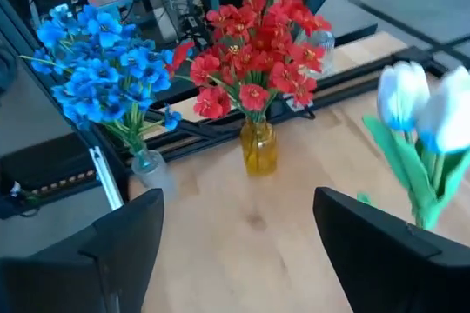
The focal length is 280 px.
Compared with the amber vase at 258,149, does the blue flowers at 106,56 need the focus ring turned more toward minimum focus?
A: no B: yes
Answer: B
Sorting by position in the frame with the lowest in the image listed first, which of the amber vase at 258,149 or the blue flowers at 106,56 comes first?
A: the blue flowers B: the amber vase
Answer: B
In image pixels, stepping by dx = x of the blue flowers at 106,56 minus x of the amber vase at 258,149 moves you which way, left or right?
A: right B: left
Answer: B
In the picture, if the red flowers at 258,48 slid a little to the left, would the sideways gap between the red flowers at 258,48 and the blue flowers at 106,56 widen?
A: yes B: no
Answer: B
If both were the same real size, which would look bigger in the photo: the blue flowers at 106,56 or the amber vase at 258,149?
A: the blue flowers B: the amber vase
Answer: A
